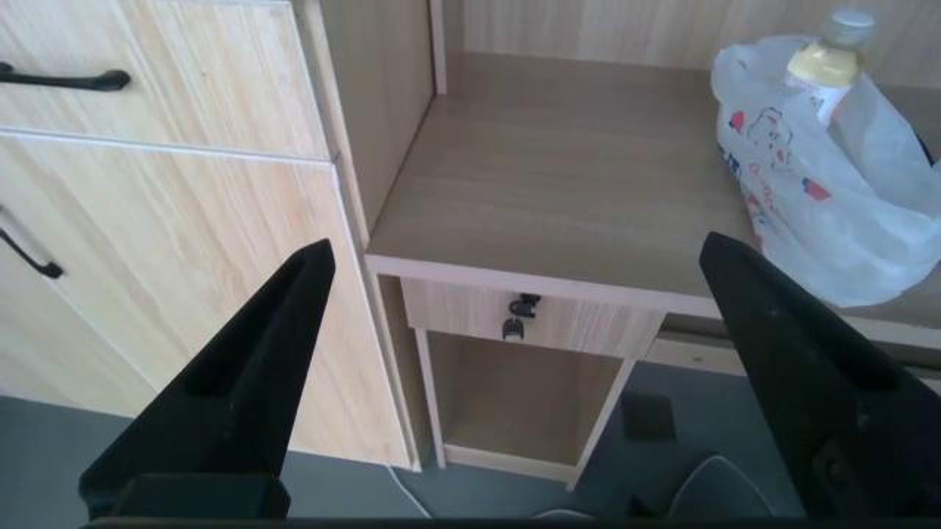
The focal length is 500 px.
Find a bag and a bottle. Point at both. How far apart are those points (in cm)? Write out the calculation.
Bag: at (841, 184), depth ~ 40.7 cm
Bottle: at (825, 66), depth ~ 47.9 cm
Offset in the image plane ~ 13.4 cm
Depth offset = 47.9 - 40.7 = 7.2 cm
Total distance = sqrt(offset in the image plane**2 + depth offset**2) = sqrt(13.4**2 + 7.2**2) = 15.2 cm
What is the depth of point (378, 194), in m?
0.506
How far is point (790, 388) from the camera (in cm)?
9.6
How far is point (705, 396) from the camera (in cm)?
110.4
